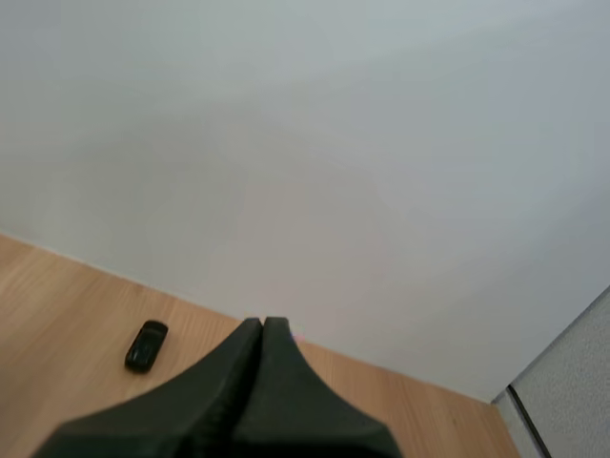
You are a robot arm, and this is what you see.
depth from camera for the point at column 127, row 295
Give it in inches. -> 17.6
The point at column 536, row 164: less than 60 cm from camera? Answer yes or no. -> yes
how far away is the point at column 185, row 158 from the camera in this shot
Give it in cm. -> 38.8
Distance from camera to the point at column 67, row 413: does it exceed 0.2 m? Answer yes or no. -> yes
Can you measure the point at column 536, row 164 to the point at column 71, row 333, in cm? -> 50.8
